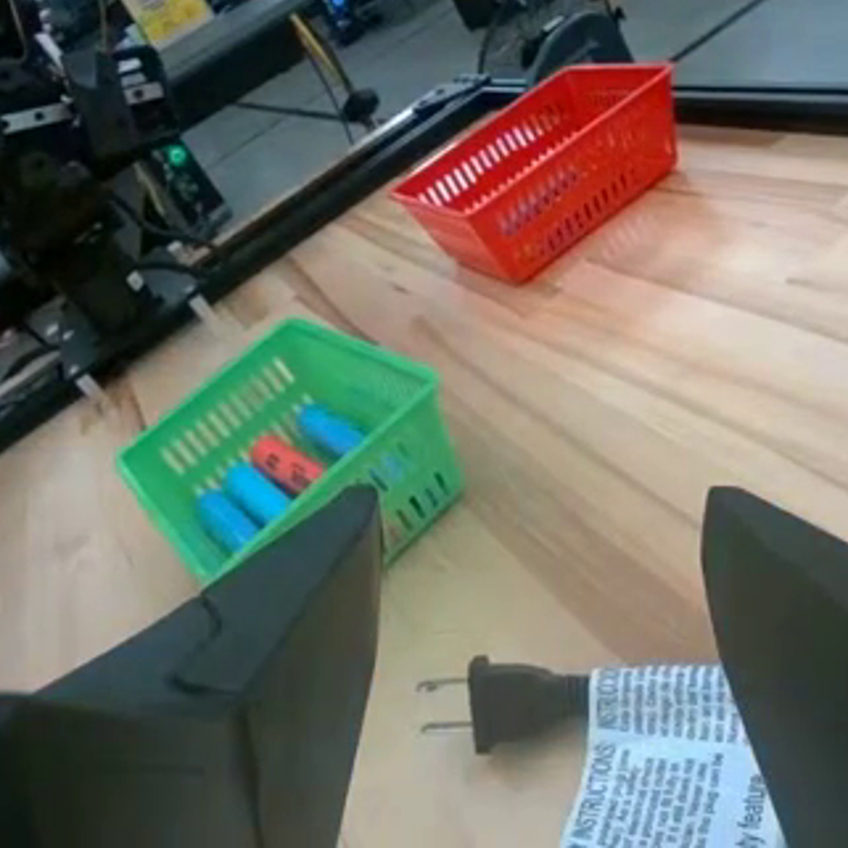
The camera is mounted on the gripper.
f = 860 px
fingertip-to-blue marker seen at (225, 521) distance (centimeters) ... 31
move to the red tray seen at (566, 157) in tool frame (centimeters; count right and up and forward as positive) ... 4, 1, 37
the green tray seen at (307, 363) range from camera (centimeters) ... 44
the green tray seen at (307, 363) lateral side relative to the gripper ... left
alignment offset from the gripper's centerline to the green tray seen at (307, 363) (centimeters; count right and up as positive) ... -9, -9
